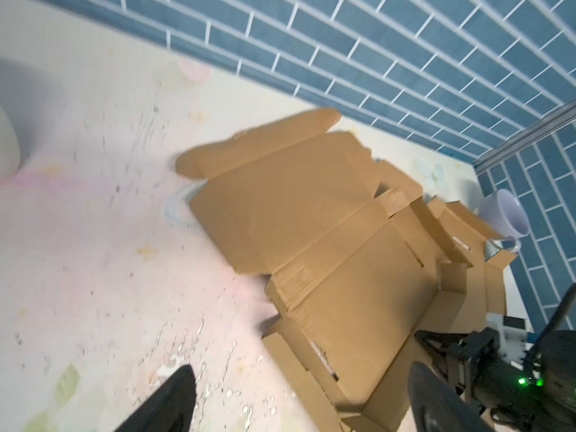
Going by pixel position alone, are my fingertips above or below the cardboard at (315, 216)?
In the image, the fingertips are below the cardboard at (315, 216).
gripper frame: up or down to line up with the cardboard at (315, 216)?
For pointing at the cardboard at (315, 216), the required vertical shift in the gripper's own frame is down.
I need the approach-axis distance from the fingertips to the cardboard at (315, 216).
The approach-axis offset between the TCP and the cardboard at (315, 216) is 33.2 centimeters.
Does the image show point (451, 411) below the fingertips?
Yes.
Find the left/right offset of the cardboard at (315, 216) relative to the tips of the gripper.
In the left-right direction, the cardboard at (315, 216) is displaced from the claw by 3.2 centimeters to the right.
